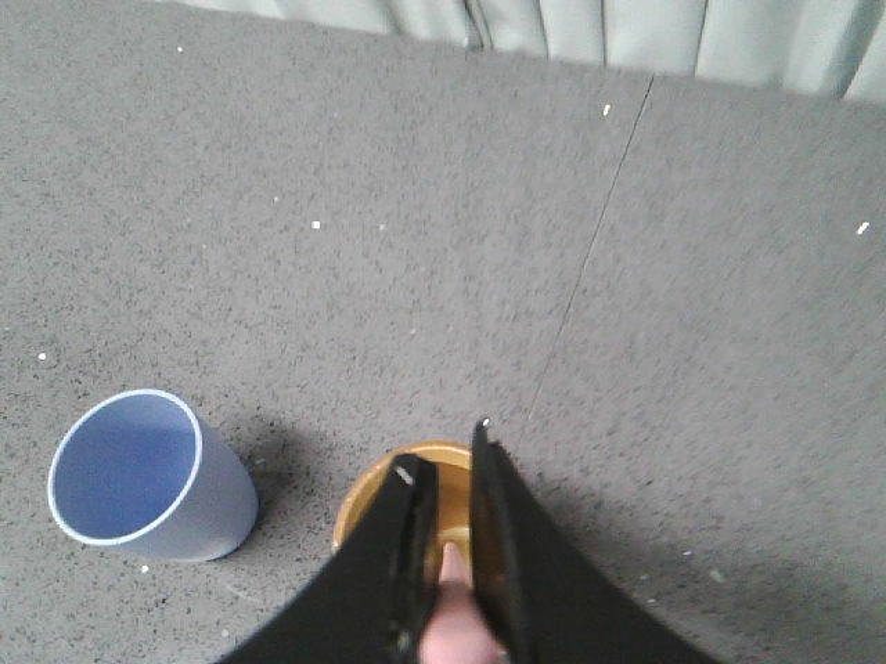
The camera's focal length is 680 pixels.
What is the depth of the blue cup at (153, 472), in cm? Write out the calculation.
Actual span ≈ 10.9 cm
Edges: (56, 453), (255, 493)
Apparent span = √((255 - 56)² + (493 - 453)²) = 203 px
Distance from the camera = focal length · actual span / apparent span = 680 · 10.9 / 203 = 36.5 cm
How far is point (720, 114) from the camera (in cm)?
52.9
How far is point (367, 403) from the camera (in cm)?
45.1
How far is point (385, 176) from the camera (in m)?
0.551
